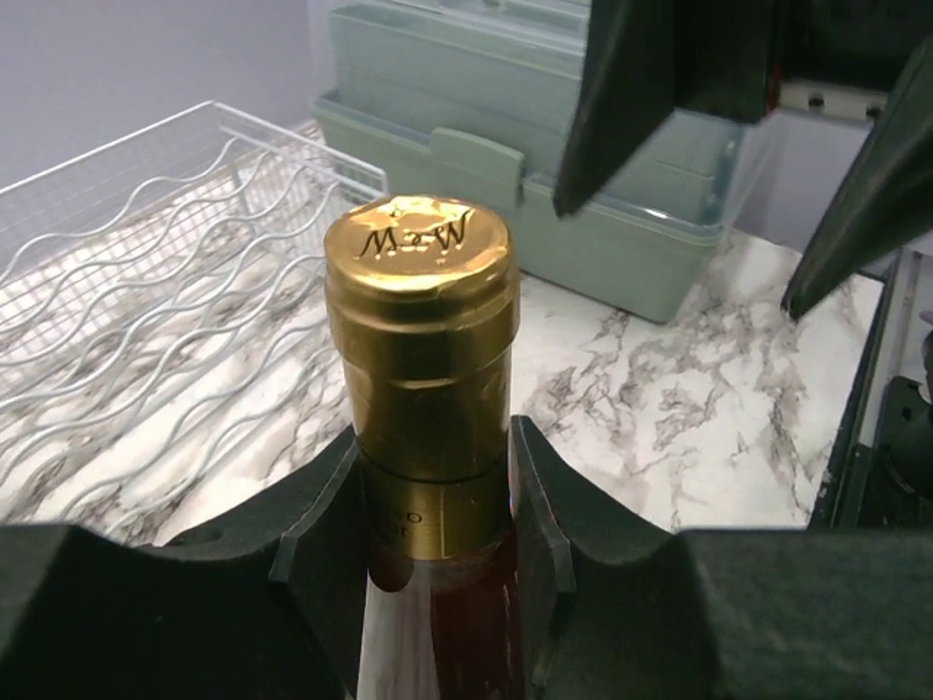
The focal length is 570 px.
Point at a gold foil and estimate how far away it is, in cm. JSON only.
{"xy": [423, 273], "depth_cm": 8.7}
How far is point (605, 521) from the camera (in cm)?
8.0
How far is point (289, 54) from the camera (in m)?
0.732
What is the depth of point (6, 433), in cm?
43.6
